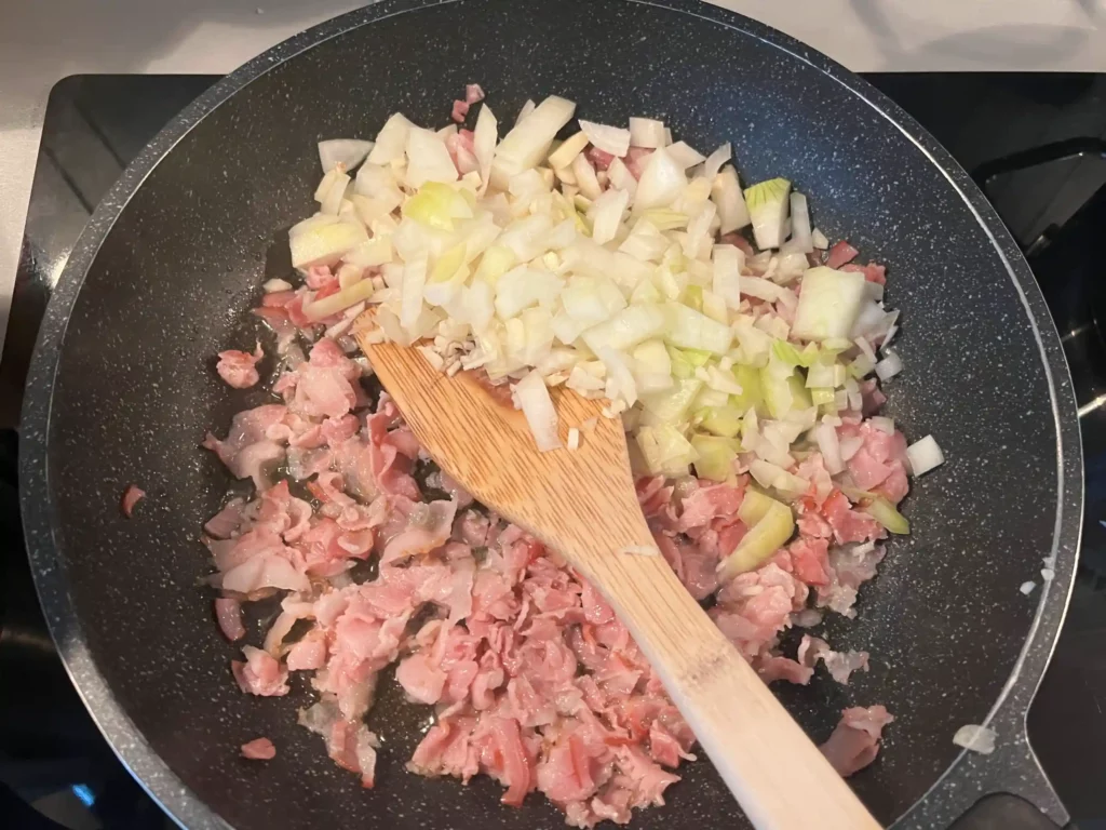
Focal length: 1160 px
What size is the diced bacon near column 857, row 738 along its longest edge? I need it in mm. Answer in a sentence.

In real life, the diced bacon near column 857, row 738 is about 19 millimetres long.

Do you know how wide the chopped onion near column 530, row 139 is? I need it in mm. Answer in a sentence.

The true width of the chopped onion near column 530, row 139 is 12 millimetres.

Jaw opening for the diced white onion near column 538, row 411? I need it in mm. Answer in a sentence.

The physical width of the diced white onion near column 538, row 411 comes out to 8 millimetres.

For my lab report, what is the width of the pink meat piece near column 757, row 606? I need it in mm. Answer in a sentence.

Side to side, the width of the pink meat piece near column 757, row 606 is about 18 millimetres.

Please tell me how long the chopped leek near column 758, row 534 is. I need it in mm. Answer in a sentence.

The real-world length of the chopped leek near column 758, row 534 comes to approximately 25 millimetres.

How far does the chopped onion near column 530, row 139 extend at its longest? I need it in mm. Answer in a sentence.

The span of the chopped onion near column 530, row 139 along its longest direction is 32 millimetres.

